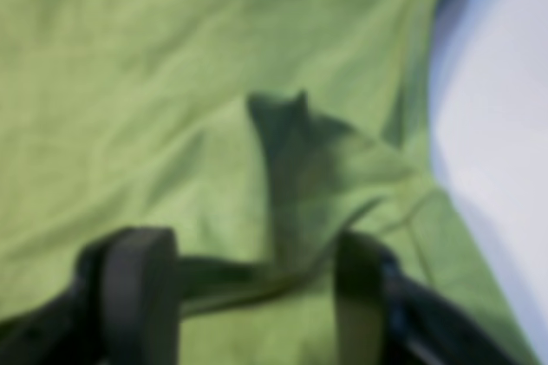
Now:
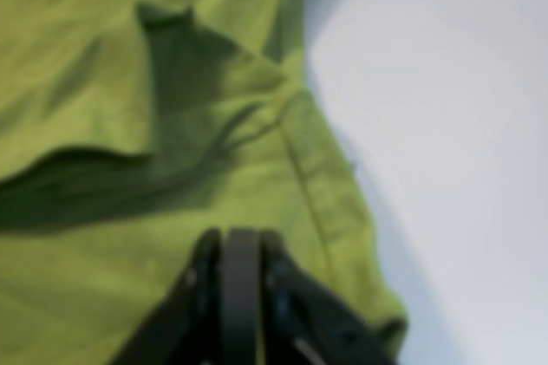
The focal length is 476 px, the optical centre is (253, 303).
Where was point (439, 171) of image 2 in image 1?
out of view
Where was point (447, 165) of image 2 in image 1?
out of view
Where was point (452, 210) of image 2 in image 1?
out of view
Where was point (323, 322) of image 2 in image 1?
on the gripper
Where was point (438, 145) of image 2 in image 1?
out of view
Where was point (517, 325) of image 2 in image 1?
out of view
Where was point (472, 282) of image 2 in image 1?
out of view
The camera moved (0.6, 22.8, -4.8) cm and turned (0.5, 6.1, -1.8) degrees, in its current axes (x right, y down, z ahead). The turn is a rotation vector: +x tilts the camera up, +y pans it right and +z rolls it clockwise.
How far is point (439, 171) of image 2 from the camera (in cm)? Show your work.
Same point in image 1: out of view, so can't triangulate
Depth ≈ 18.3 cm
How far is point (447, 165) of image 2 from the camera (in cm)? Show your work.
Same point in image 1: out of view, so can't triangulate
Depth ≈ 18.4 cm
